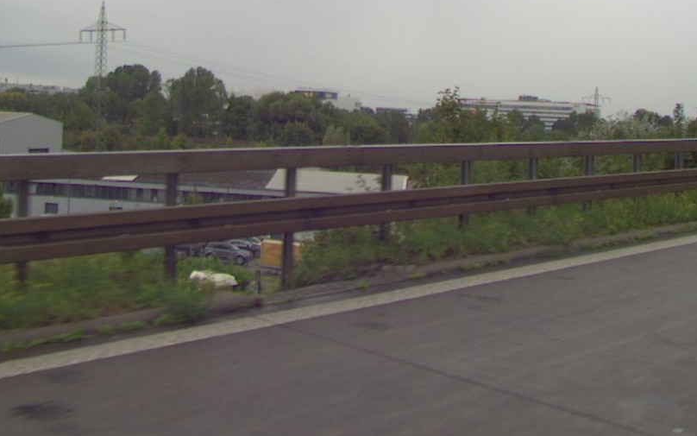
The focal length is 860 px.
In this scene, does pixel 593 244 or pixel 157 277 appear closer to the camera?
pixel 593 244

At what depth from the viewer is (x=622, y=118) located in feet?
244

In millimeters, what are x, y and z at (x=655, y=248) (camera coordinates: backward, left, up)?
(-9916, -3404, -292)

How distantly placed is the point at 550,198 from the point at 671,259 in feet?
5.61

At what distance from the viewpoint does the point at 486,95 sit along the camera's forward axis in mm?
24524

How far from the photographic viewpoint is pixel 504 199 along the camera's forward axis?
9.83 meters

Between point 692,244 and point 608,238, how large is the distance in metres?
0.93

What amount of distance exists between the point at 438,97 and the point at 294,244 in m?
17.5

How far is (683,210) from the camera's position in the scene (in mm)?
12282

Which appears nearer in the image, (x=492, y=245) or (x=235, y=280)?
(x=492, y=245)

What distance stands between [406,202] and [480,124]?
16268mm

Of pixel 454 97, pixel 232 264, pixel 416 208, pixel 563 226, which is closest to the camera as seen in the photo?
pixel 416 208

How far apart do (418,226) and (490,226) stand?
0.83 m

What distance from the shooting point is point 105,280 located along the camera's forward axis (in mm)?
55741

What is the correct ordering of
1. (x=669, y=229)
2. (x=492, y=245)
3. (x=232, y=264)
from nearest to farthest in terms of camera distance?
(x=492, y=245) → (x=669, y=229) → (x=232, y=264)

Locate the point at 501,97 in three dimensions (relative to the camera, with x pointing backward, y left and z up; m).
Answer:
(-25.13, -4.44, 3.38)

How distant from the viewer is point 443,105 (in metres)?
24.9

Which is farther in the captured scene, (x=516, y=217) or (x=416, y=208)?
(x=516, y=217)

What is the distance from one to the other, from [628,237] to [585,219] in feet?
1.74

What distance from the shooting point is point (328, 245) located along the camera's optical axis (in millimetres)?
8984

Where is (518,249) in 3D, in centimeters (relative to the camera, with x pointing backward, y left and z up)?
(-932, -179, -30)

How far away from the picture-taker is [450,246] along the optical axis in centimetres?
922

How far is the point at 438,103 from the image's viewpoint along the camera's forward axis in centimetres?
2498
